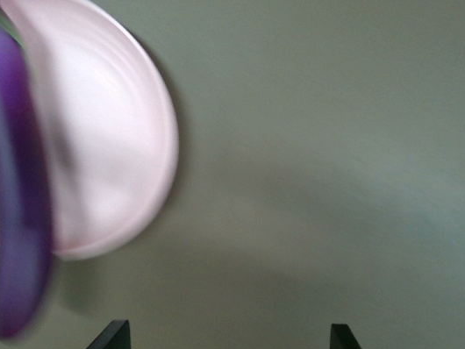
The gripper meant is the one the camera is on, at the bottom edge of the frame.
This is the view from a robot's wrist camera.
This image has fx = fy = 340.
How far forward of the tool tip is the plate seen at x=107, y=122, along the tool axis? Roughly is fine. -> About 12 cm.
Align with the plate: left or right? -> Left.
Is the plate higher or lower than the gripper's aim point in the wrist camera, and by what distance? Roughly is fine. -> Up: 13 cm.
